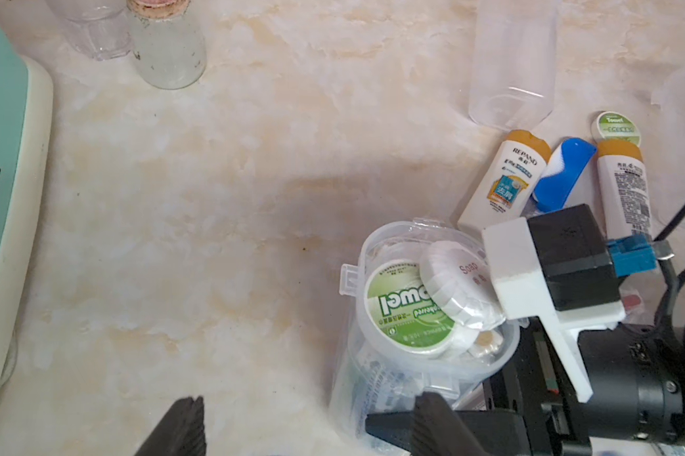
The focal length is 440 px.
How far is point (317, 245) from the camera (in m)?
0.364
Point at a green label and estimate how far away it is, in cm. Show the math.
Position in the image: (406, 313)
Endpoints: (377, 326), (428, 294)
Size in pixels = sqrt((428 - 377)^2 + (326 - 294)^2) = 60 px
Actual size ≈ 2.8 cm
Depth = focal length * actual size / size in pixels = 440 * 2.8 / 60 = 20.5 cm
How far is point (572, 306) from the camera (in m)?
0.178
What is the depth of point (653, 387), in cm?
21.8
